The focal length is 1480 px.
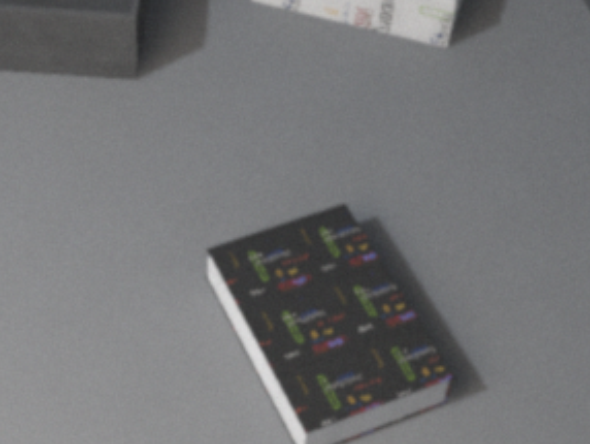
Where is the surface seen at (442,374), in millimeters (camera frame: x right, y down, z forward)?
(106, 110, 1073)

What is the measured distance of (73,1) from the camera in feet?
4.391

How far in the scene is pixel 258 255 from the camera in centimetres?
113.0

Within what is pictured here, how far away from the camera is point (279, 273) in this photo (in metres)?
1.120

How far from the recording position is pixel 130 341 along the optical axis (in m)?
1.116

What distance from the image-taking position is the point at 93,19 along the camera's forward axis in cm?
123.0

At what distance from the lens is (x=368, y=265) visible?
1131 mm

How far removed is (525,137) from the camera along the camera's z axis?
1.273 metres

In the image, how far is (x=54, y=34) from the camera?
1245 mm
